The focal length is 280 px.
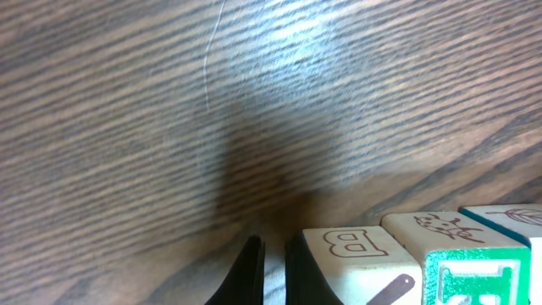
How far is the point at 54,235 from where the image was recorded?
10.6cm

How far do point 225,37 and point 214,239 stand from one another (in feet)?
0.246

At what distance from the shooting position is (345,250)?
0.085 meters

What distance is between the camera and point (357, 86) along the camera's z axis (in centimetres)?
9.9

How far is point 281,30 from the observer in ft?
0.318

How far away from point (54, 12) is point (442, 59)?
0.139m

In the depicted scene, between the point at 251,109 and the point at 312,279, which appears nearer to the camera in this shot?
the point at 312,279

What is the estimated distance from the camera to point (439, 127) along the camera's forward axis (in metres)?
0.101

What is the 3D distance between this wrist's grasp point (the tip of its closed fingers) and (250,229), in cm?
1.3

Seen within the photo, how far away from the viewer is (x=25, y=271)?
4.25 inches

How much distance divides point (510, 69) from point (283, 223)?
10.0cm

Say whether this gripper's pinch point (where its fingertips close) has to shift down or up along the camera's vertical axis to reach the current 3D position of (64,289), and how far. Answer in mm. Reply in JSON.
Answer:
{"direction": "down", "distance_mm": 21}

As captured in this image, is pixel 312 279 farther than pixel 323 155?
No

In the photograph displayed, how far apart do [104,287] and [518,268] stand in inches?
5.52

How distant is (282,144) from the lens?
0.102m

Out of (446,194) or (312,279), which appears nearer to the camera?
(312,279)

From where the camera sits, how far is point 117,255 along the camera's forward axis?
10.7 cm

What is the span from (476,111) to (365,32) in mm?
50

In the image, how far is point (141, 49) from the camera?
9.8 centimetres

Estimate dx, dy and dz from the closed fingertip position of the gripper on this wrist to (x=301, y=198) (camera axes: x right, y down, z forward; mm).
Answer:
(12, -17, 9)

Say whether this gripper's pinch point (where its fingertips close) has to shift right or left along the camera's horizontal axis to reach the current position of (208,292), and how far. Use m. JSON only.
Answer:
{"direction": "left", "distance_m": 0.024}

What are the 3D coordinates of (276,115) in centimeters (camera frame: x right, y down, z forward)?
(0.2, -1.4, 10.1)

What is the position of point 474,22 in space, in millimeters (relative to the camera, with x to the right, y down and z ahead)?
(72, -46, 96)

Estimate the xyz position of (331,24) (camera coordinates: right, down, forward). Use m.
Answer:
(0.021, -0.045, 0.097)
